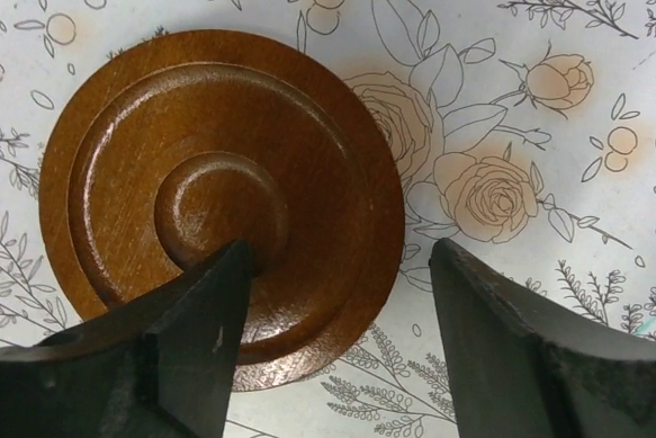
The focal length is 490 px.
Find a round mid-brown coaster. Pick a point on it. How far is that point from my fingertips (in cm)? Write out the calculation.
Where the fingertips would meet: pixel (340, 248), depth ~ 14.9 cm
Round mid-brown coaster: pixel (217, 145), depth ~ 14.3 cm
Ahead = object depth - fingertip depth = 14.3 - 14.9 = -0.6 cm
Right of the fingertips ~ -3.6 cm
Down from the fingertips ~ -3.1 cm
Distance = sqrt(ahead**2 + right**2 + down**2) = sqrt((-0.6)**2 + (-3.6)**2 + (-3.1)**2) = 4.8 cm
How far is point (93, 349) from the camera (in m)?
0.07
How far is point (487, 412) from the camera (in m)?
0.09
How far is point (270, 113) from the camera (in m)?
0.14
